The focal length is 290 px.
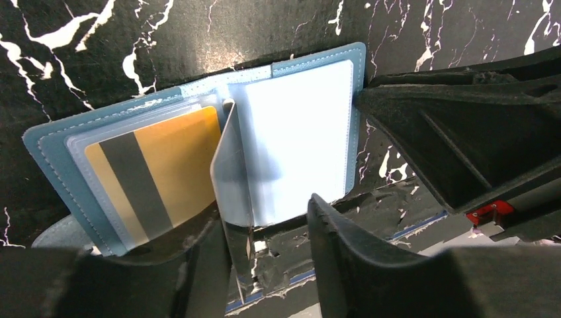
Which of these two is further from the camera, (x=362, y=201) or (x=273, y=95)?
(x=362, y=201)

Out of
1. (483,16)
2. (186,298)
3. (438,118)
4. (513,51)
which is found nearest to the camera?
(186,298)

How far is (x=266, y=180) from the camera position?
168 mm

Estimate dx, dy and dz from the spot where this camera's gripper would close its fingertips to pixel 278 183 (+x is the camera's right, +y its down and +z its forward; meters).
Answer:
(0.004, -0.005, 0.024)

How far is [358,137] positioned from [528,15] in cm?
17.6

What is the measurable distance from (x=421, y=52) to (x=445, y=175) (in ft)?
0.293

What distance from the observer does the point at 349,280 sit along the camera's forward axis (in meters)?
0.058

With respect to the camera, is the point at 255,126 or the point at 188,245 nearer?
the point at 188,245

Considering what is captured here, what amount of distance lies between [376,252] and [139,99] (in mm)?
108

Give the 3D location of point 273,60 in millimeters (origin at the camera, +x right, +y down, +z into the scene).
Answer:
(-1, -50, 141)

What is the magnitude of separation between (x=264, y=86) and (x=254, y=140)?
0.094 ft

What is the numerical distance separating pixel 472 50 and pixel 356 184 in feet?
0.428

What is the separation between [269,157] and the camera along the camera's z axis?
0.526ft

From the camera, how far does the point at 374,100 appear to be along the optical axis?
0.155 m

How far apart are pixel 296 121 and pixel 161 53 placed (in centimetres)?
7.4

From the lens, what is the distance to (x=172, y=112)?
0.126 metres

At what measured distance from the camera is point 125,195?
13.2 cm

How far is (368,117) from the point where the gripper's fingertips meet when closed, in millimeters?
71

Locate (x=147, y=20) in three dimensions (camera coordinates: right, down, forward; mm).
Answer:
(-49, -54, 108)

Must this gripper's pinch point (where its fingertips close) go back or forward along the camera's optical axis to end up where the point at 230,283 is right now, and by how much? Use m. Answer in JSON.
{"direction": "forward", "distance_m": 0.065}

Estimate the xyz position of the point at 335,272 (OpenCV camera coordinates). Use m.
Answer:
(0.015, 0.027, 0.071)

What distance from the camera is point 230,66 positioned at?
0.432 feet

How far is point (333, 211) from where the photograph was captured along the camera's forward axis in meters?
0.111

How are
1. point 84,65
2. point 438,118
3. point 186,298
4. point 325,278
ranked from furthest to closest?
point 438,118, point 84,65, point 325,278, point 186,298

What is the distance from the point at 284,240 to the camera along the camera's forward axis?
0.733ft

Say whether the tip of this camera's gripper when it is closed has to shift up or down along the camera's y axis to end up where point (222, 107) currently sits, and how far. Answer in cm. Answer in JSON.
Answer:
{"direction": "up", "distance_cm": 4.4}
